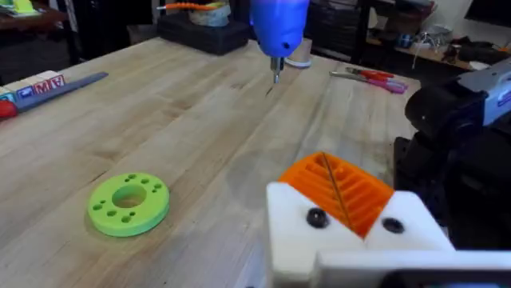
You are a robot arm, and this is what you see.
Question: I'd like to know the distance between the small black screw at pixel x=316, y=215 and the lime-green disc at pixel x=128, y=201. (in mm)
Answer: 305

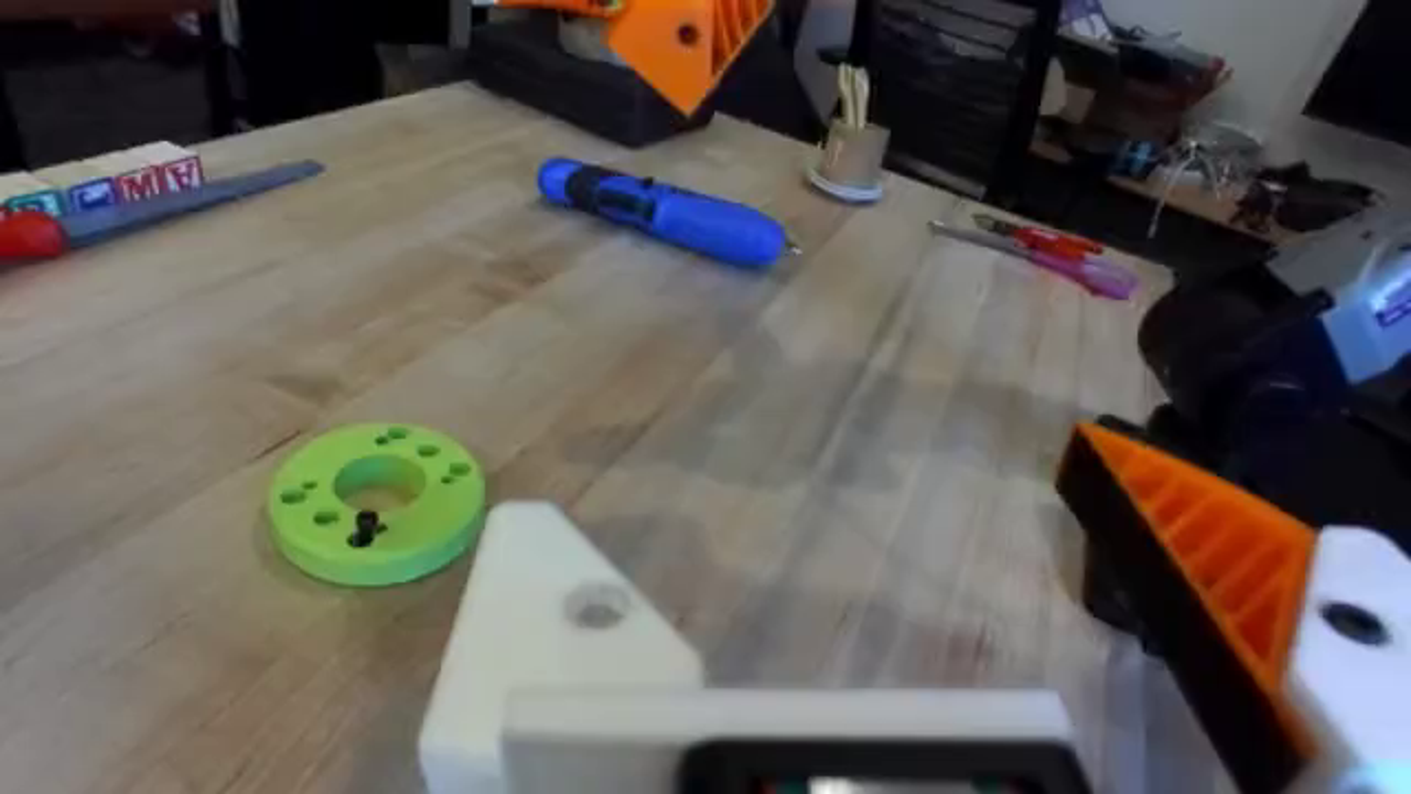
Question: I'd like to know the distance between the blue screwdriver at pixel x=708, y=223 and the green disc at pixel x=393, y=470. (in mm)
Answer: 337

